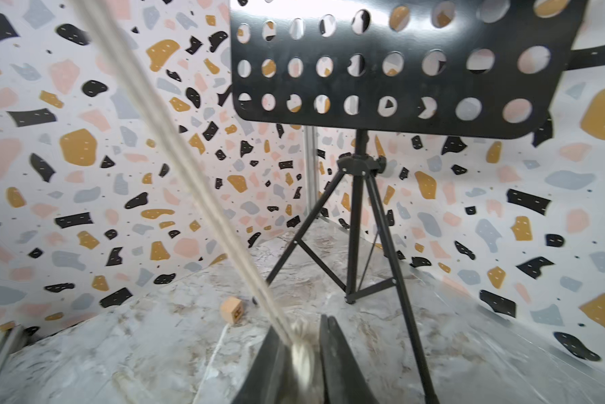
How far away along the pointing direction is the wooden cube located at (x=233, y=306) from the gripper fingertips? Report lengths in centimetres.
~22.9 cm
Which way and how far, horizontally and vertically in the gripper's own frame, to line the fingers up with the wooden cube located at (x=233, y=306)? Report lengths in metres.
left by 0.136 m and down by 0.262 m
